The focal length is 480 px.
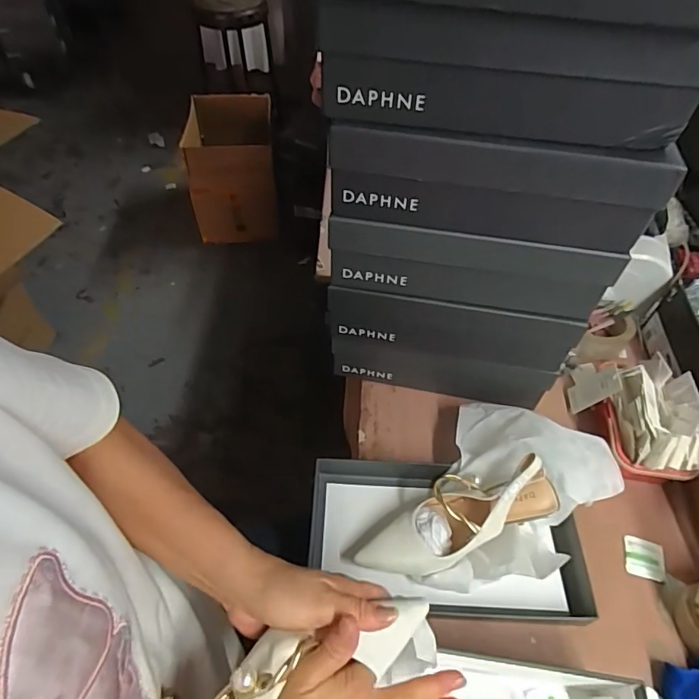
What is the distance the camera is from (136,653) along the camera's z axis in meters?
0.309

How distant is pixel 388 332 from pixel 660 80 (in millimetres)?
355

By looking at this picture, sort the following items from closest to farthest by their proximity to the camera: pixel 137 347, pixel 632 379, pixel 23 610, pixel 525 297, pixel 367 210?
1. pixel 23 610
2. pixel 367 210
3. pixel 525 297
4. pixel 632 379
5. pixel 137 347

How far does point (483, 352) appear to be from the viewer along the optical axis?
1.993ft

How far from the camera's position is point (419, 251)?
1.656ft

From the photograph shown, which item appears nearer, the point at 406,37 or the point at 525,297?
the point at 406,37

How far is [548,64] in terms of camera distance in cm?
36.1

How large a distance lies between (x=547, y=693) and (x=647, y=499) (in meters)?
0.276

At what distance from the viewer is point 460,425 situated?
61.6cm

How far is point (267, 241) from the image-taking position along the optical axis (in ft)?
5.835

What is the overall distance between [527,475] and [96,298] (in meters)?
1.551

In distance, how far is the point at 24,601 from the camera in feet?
0.759

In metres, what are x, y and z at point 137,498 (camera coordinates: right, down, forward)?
(-0.165, 0.116, 0.376)

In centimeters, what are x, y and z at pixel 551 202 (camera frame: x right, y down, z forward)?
(18.4, -13.4, 44.1)

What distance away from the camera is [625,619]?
0.526 metres

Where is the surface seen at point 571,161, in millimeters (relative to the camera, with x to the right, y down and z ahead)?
(189, -160, 411)

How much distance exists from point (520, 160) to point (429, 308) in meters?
0.195

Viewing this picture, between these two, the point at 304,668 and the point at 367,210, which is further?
the point at 367,210

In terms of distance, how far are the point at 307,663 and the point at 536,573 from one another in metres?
0.272

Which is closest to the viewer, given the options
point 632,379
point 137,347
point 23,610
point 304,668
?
point 23,610

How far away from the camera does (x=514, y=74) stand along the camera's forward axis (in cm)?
37.2

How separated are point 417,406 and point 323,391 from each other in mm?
764

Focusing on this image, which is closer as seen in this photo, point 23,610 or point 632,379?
point 23,610
